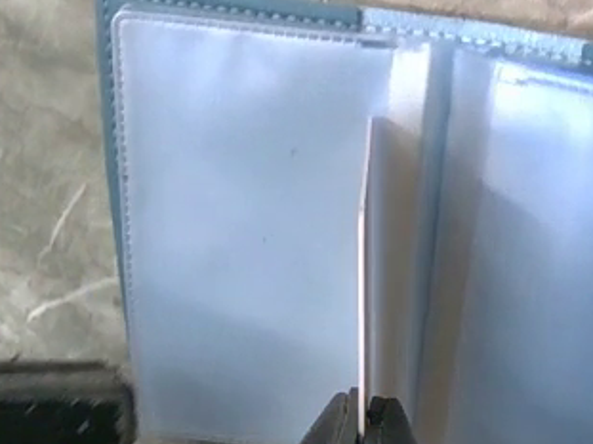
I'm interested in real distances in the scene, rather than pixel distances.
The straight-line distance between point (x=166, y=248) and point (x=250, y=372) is 1.3 in.
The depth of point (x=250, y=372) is 7.4 in.
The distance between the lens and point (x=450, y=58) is 5.9 in.
